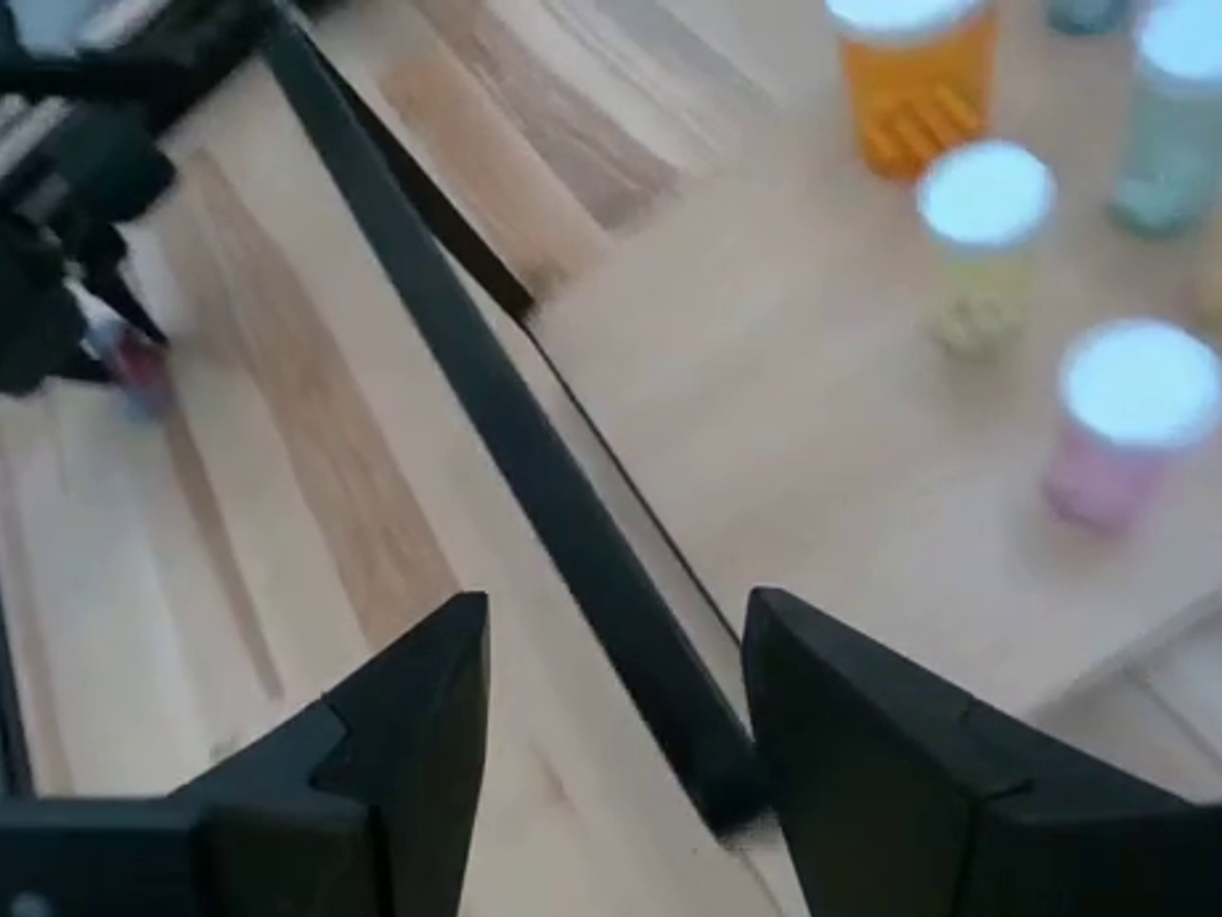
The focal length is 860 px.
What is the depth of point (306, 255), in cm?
45.1
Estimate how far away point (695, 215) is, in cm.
30.1
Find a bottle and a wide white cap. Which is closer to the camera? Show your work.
Bottle: at (913, 41), depth ~ 21.6 cm
Wide white cap: at (1143, 375), depth ~ 16.7 cm
Comparison: 16.7 < 21.6
Closer: wide white cap
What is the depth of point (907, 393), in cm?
24.8
